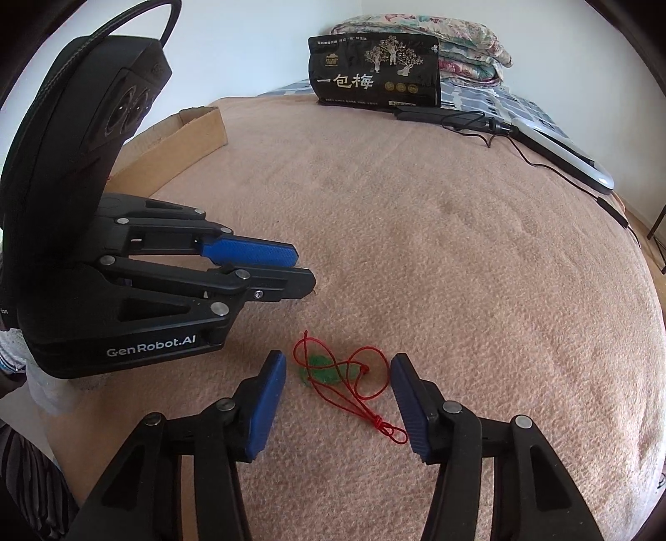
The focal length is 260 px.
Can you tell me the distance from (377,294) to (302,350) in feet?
0.176

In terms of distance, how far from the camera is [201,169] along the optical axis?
0.280 m

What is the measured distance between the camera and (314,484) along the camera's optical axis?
9.4cm

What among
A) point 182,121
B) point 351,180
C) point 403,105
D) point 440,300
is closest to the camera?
point 440,300

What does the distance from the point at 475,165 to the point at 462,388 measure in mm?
253

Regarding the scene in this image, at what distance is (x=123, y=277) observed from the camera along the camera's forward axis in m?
0.073

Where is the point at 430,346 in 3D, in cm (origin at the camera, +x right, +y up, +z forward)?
(5.1, -3.0, 12.9)

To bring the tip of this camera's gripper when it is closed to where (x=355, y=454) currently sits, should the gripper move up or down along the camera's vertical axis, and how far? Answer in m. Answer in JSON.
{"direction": "down", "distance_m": 0.040}

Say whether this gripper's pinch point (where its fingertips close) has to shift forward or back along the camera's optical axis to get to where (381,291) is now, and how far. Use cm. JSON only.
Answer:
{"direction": "forward", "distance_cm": 2.2}

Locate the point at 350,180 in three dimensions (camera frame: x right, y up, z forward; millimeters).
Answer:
(14, 102, 224)

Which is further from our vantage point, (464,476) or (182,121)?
(182,121)

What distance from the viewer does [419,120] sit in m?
0.321

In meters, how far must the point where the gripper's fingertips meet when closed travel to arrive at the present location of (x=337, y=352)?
0.005

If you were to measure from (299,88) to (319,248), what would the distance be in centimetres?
74.5

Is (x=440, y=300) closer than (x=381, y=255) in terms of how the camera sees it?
Yes

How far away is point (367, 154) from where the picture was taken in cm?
25.5

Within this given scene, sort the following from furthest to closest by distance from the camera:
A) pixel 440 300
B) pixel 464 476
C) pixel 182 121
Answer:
pixel 182 121 > pixel 440 300 > pixel 464 476

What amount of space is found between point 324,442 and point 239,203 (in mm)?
205

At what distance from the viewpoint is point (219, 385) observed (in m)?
0.124

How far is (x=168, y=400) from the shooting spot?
0.387 ft

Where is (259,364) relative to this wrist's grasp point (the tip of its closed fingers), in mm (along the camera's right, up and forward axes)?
(-42, -4, 1)

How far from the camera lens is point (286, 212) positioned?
0.659 ft

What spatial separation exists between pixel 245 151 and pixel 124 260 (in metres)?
0.282

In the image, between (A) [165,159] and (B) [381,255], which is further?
(A) [165,159]

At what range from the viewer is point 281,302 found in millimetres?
151

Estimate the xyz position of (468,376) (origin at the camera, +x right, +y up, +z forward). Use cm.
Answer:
(7.0, -4.5, 11.7)

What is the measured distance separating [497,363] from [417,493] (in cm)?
8.1
